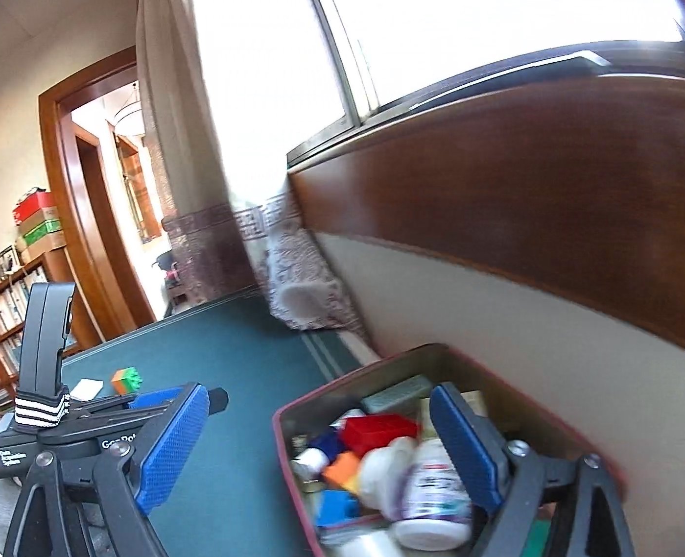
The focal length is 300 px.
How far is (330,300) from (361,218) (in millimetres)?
163

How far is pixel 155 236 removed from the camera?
3807 mm

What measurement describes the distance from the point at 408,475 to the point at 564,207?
7.36 inches

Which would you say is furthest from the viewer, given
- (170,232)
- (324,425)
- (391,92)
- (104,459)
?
(170,232)

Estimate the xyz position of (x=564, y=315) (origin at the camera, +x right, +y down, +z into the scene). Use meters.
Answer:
(0.134, 0.018, 0.143)

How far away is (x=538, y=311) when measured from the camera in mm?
163

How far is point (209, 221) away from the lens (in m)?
0.667

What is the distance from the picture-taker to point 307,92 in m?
0.460

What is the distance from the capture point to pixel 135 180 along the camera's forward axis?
140.90 inches

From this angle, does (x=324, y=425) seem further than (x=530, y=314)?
Yes

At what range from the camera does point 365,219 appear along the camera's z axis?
32.2 centimetres

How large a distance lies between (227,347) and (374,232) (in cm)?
31.3

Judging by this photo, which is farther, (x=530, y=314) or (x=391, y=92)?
(x=391, y=92)

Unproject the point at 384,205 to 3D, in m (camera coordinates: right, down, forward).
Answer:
(0.040, -0.069, 0.278)

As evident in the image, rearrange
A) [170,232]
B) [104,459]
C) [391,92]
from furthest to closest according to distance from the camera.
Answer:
[170,232]
[391,92]
[104,459]

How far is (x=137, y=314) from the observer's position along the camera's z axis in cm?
218.1

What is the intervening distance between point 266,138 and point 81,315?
148.3 centimetres

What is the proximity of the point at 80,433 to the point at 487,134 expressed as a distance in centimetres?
25.8

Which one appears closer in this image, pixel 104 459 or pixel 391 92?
pixel 104 459

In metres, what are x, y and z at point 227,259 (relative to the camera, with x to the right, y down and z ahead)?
(-0.285, -0.051, 0.715)

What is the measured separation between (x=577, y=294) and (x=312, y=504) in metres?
0.219

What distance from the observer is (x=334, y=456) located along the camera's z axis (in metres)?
0.208

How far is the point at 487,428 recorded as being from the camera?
7.7 centimetres
